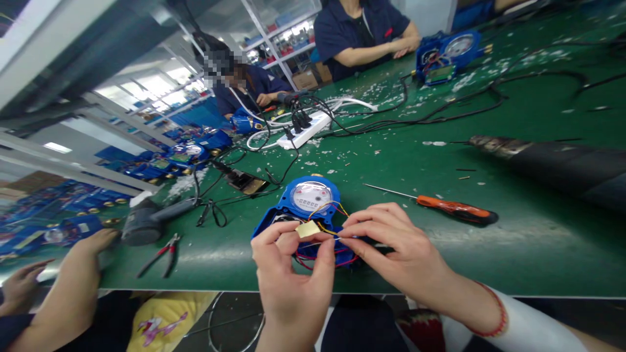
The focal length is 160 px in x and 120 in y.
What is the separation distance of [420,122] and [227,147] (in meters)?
0.822

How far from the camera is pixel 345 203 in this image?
11.60 inches

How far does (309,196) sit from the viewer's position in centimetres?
23.8

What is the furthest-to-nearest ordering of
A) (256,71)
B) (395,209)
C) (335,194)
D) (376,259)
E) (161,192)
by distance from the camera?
(256,71) > (161,192) > (335,194) > (395,209) > (376,259)

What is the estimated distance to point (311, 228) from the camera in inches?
5.81

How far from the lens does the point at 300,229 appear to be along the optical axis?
0.489 feet

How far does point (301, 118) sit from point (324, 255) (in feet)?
1.712

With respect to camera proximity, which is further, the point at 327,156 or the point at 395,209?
the point at 327,156

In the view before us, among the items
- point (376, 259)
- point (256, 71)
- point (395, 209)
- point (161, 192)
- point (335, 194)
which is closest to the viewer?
point (376, 259)

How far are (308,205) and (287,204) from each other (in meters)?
0.032

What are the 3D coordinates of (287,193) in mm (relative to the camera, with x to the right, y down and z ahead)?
(-41, 30, 222)

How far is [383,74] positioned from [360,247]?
38.25 inches

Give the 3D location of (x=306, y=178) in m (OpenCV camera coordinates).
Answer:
(-0.015, 0.002, 0.236)

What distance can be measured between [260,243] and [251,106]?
125.1cm

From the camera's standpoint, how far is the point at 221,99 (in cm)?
103.3

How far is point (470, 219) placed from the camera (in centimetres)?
19.7

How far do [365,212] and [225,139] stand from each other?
0.809 metres

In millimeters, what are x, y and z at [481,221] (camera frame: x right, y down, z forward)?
(201, 71, 190)

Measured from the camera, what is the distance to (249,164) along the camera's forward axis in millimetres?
563

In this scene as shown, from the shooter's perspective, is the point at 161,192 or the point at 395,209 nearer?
the point at 395,209

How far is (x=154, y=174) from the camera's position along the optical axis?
2.322 feet

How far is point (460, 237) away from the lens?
19.7cm
